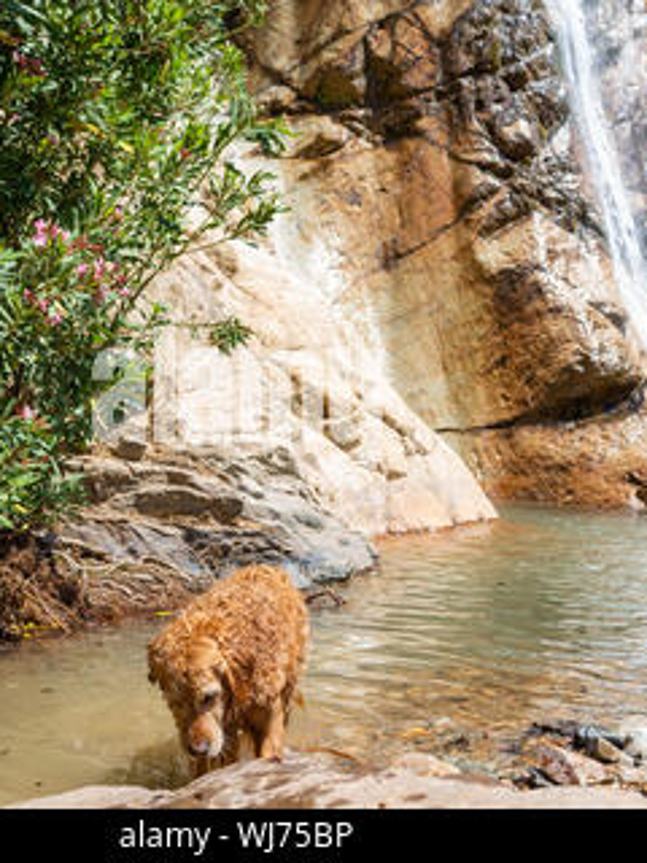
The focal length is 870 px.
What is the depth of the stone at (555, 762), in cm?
399.4
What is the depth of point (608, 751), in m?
4.254
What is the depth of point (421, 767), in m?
3.768
